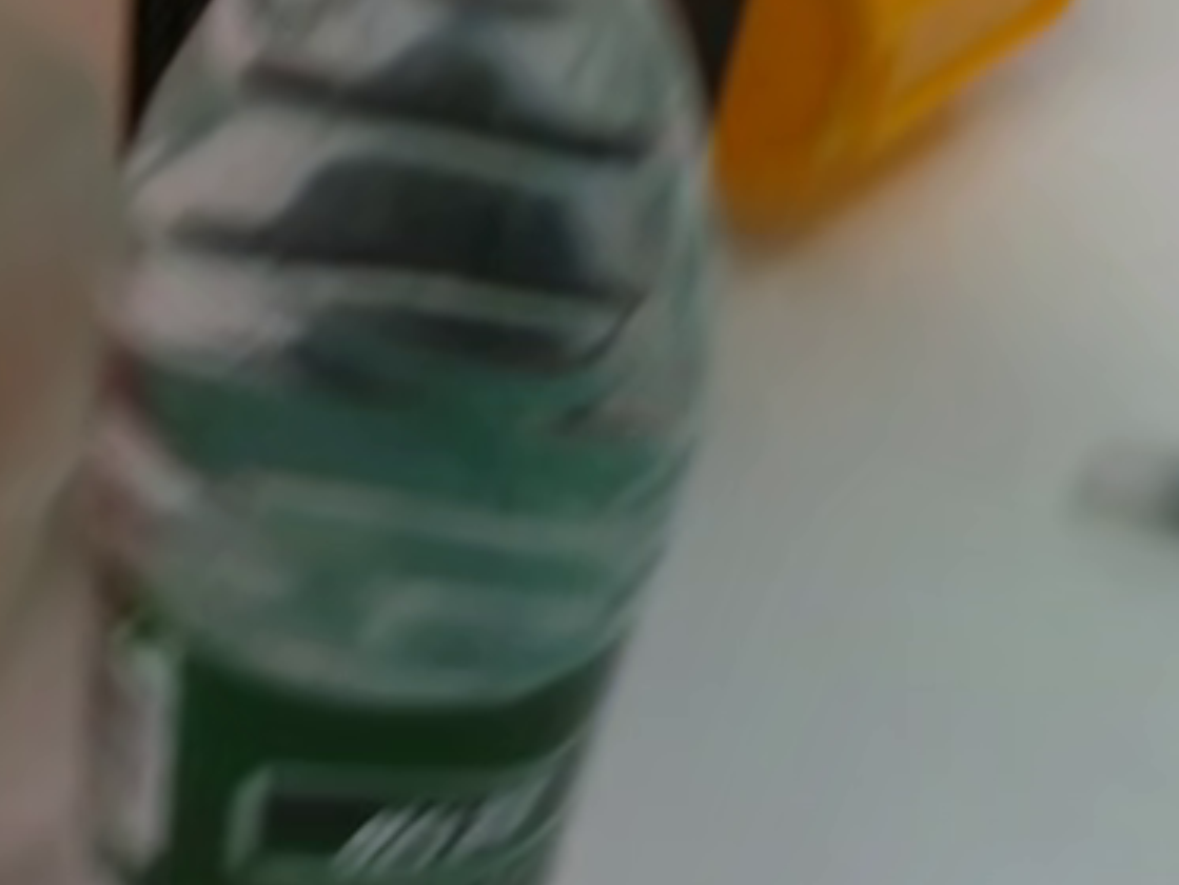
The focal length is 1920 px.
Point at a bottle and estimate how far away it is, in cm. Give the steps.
Pixel: (409, 311)
Endpoints: (105, 410), (676, 482)
Apparent size = √((676 - 105)² + (482 - 410)²) = 576 px
Physical size ≈ 5.5 cm
Distance = focal length · physical size / apparent size = 1920 · 5.5 / 576 = 18.3 cm
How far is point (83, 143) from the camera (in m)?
0.369
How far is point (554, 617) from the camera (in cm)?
19.9
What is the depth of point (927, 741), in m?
0.326
